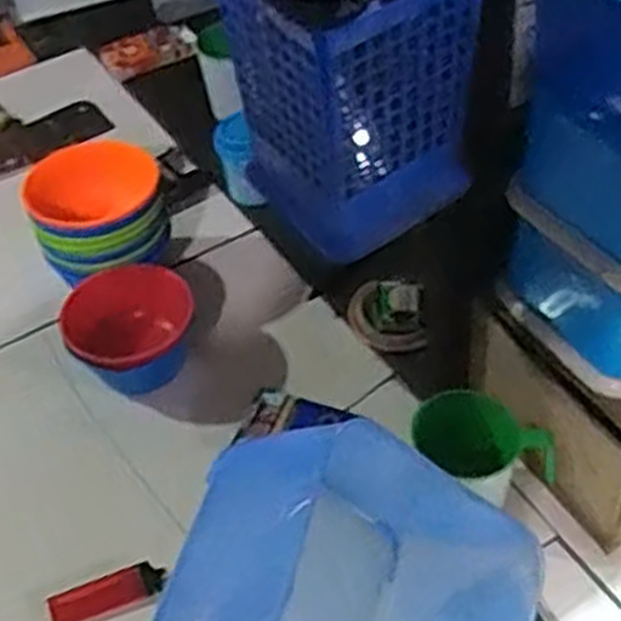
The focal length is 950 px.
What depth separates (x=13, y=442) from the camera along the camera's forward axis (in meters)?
0.780

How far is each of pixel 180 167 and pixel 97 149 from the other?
0.137 metres

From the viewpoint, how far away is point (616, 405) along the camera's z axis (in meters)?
0.587

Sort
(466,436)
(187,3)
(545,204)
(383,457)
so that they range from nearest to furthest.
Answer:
1. (383,457)
2. (545,204)
3. (466,436)
4. (187,3)

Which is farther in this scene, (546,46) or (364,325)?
(364,325)

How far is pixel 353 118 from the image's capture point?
1.445ft

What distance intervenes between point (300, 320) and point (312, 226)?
337mm

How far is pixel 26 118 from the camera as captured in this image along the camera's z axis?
41.74 inches

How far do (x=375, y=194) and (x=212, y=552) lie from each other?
20.4 cm

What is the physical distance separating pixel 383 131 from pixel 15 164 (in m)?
0.652

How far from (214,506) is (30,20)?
1009mm

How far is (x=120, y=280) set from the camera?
30.94 inches

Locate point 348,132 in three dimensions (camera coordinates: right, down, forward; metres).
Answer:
(0.018, -0.084, 0.445)

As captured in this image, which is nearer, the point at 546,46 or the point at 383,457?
the point at 383,457

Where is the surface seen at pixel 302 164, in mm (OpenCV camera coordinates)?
(-4, -74, 481)

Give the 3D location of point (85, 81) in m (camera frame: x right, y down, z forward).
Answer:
(-0.259, -0.264, 1.090)

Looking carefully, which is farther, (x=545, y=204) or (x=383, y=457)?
(x=545, y=204)

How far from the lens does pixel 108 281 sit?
78.0 cm

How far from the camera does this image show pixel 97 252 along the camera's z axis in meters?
0.789

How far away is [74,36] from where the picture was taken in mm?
1216

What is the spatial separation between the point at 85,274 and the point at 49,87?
41.7 cm

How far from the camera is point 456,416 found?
0.645 m

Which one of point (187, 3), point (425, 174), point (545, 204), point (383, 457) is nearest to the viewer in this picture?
point (383, 457)
